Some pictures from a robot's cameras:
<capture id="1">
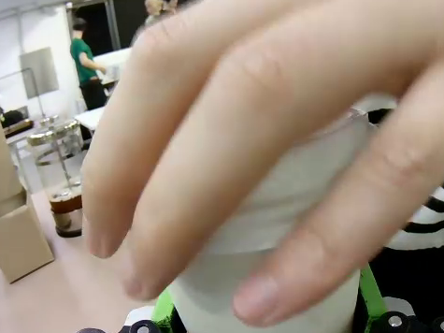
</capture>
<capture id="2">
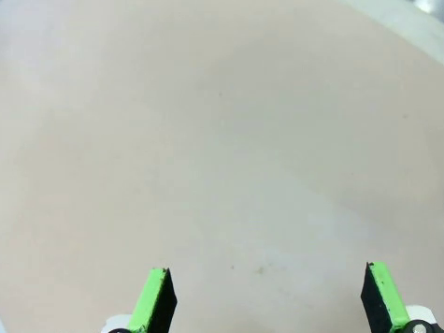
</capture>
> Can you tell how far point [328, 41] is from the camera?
Roughly 36.4 centimeters.
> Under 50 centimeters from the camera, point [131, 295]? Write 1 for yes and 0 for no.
1
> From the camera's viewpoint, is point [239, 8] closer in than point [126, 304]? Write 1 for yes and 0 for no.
0
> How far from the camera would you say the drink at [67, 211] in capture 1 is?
Maybe 48.8 centimeters.
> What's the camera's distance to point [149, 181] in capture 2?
Somewhere near 35.1 centimeters.
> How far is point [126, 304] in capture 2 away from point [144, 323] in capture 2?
I'd say 22.7 centimeters.
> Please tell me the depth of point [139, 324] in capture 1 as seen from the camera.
10.6 centimeters or so.
